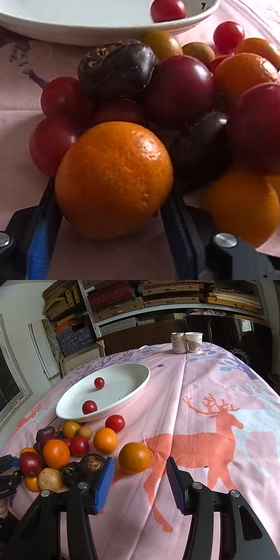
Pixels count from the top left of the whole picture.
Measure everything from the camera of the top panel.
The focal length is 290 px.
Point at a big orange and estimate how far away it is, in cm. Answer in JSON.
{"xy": [114, 179], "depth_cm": 9.9}
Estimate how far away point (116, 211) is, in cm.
9.8
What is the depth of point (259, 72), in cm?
13.6
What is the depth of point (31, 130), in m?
0.167
